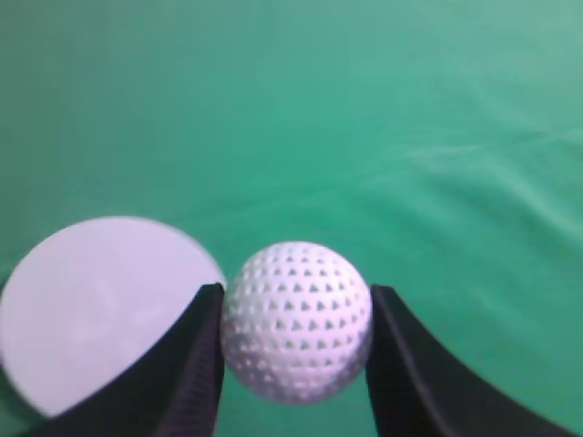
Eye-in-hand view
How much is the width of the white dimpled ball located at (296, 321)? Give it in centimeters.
about 3.4 centimeters
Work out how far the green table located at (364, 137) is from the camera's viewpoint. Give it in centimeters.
about 26.8 centimeters
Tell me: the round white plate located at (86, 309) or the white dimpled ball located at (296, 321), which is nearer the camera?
the white dimpled ball
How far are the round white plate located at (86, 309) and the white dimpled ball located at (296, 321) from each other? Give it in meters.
about 0.186 meters
